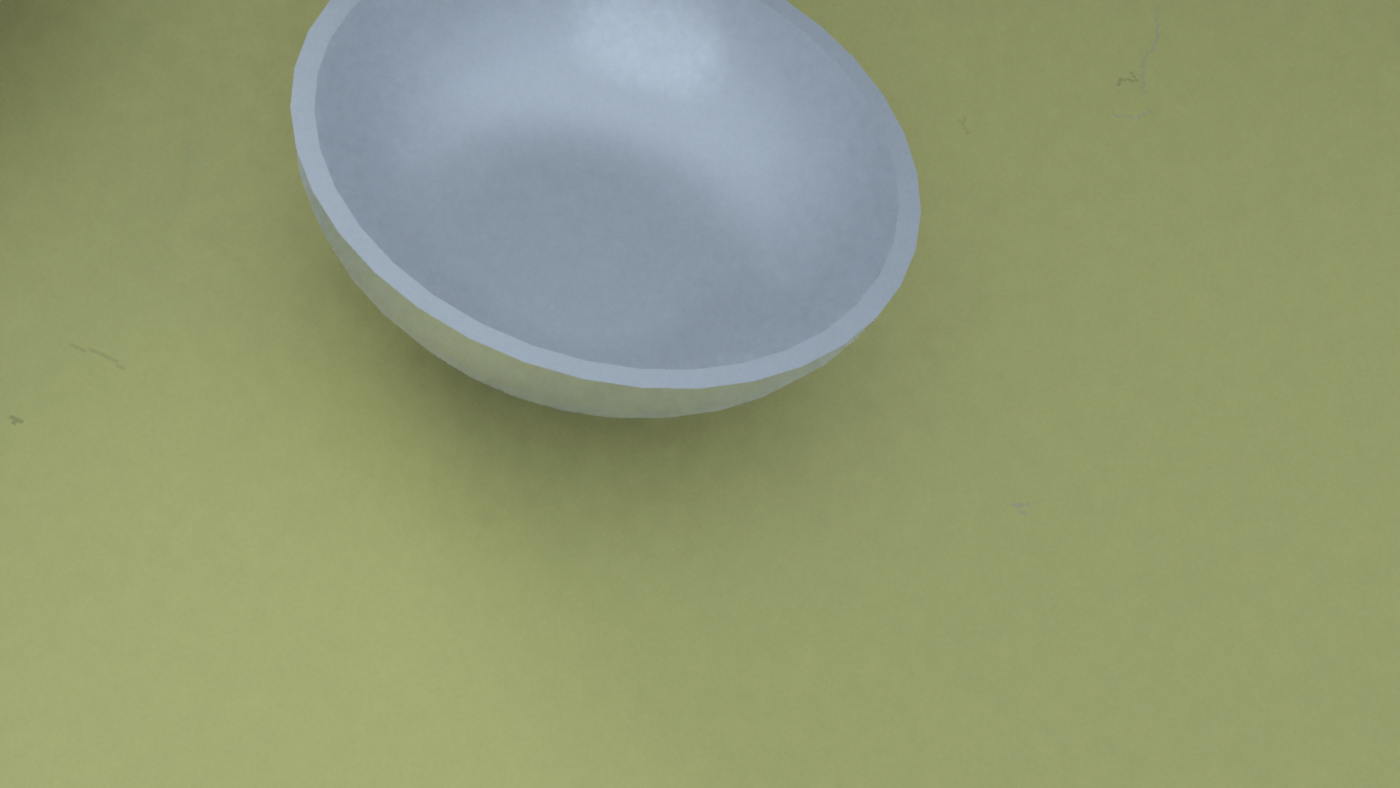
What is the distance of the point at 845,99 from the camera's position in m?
0.394

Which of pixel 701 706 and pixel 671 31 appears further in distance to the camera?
pixel 671 31

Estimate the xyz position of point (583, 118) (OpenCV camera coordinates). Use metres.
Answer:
(-0.016, -0.038, 0.404)

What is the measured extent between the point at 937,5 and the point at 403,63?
0.318 feet

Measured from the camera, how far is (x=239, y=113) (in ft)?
1.296

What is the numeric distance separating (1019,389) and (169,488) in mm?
119

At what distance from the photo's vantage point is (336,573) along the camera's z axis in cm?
34.9

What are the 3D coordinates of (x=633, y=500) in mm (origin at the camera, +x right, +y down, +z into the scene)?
(-8, 14, 368)

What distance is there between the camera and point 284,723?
0.334m

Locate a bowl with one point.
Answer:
[607,191]

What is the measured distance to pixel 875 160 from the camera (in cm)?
38.8

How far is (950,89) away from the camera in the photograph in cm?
43.6

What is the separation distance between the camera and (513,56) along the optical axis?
401 millimetres

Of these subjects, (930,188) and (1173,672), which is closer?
(1173,672)

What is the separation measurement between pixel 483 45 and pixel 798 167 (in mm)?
47

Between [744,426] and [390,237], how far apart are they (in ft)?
0.173

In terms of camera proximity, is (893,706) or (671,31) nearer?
(893,706)

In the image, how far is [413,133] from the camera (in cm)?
39.1
